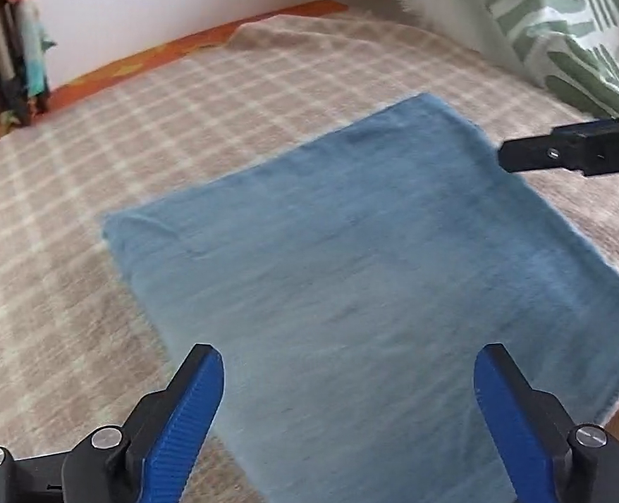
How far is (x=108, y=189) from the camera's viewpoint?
329mm

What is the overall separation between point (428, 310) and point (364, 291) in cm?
3.8

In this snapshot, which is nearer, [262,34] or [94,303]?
[94,303]

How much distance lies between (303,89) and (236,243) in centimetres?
24.0

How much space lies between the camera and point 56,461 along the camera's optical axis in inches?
3.09

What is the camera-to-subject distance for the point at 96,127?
394 mm

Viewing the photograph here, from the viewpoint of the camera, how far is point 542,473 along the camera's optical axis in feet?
0.217

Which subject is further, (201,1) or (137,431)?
(201,1)

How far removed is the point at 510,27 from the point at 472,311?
442mm

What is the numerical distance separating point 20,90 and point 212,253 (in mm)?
326

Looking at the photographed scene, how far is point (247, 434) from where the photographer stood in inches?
7.72

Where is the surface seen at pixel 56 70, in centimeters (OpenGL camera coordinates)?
(-33.4, 22.7, -45.6)

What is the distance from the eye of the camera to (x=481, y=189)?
0.276 m

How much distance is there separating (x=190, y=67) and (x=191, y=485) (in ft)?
1.463

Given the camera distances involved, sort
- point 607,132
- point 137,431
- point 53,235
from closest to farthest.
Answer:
point 137,431 → point 607,132 → point 53,235

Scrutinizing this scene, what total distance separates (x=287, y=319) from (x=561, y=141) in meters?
0.166

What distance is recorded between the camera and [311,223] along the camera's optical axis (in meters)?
0.263

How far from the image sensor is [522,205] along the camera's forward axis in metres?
0.266

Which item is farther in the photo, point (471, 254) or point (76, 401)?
point (471, 254)

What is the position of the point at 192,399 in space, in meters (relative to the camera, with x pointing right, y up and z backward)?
(-0.030, -0.037, -0.103)

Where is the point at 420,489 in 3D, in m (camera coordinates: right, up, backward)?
(0.049, -0.111, -0.175)

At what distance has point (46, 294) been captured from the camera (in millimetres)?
262

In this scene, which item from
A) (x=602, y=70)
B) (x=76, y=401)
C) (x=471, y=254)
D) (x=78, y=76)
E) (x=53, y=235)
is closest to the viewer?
(x=76, y=401)
